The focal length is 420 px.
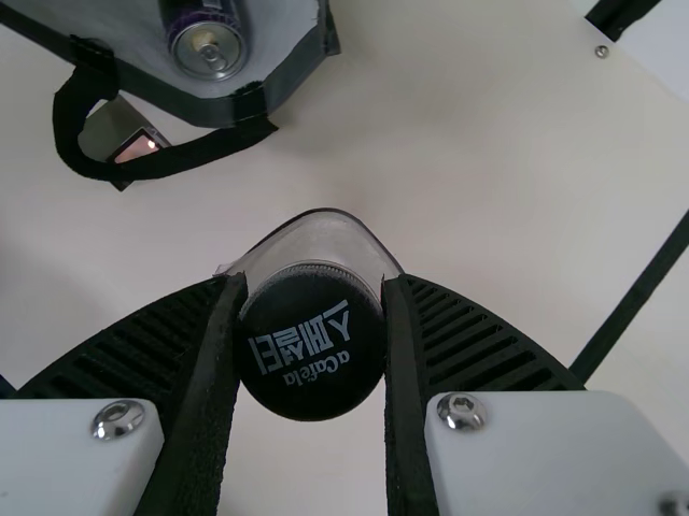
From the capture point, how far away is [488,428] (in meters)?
0.060

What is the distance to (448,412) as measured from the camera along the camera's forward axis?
0.063 metres

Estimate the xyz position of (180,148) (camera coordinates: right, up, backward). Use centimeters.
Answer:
(-14.2, 9.4, -36.3)

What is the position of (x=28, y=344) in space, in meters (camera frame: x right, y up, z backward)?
(-0.248, -0.068, -0.328)

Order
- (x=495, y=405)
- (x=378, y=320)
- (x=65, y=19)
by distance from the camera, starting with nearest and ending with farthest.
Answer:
(x=495, y=405) < (x=378, y=320) < (x=65, y=19)

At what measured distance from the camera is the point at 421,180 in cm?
37.9

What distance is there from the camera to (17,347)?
1.073 ft

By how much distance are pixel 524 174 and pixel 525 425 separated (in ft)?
1.215

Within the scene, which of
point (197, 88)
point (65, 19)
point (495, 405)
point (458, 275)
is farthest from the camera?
point (458, 275)

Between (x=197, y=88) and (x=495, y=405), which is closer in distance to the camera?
(x=495, y=405)

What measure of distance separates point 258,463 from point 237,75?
0.304 m

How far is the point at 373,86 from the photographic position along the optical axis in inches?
15.33

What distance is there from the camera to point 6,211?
1.124ft

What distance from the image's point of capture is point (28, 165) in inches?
13.79

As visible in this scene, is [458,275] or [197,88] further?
[458,275]

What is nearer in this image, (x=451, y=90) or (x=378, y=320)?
(x=378, y=320)

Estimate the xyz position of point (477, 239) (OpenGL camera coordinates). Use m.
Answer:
(0.117, 0.016, -0.375)

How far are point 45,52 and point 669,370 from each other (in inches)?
24.33

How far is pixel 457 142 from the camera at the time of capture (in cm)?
38.8

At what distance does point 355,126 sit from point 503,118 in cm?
14.0

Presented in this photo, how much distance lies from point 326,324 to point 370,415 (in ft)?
0.873

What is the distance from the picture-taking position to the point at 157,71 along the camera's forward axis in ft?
0.988
